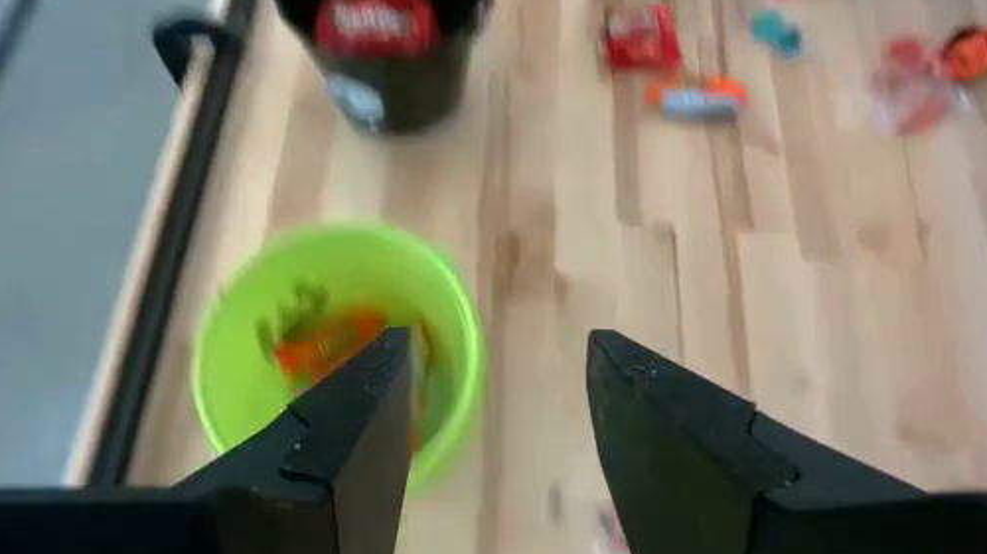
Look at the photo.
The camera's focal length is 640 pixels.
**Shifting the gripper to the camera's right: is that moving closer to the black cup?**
no

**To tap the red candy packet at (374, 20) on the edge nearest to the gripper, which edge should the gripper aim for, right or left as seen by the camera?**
right

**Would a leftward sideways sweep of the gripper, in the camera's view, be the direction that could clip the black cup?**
yes

